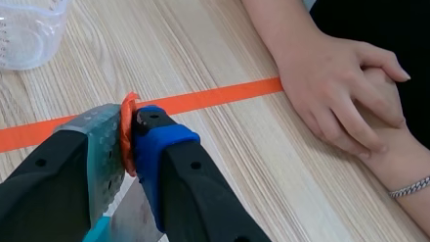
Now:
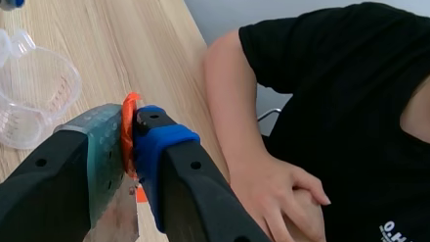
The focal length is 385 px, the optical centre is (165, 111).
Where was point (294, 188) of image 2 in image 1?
[363, 67]
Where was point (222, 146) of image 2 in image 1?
[263, 35]
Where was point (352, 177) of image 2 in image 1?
[428, 46]
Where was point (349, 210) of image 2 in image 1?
[426, 85]
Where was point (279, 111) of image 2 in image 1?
out of view
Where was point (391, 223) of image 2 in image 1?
out of view
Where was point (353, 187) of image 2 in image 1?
out of view
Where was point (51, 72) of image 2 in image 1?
out of view
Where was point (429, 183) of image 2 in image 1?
out of view
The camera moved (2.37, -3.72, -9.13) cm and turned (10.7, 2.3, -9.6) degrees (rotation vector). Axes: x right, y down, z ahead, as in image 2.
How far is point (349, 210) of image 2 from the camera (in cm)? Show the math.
Same point in image 1: (426, 85)
Lens distortion: too large to triangulate
Estimated depth ≈ 56.0 cm
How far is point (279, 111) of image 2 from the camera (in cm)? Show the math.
Same point in image 1: out of view, so can't triangulate
Estimated depth ≈ 94.5 cm
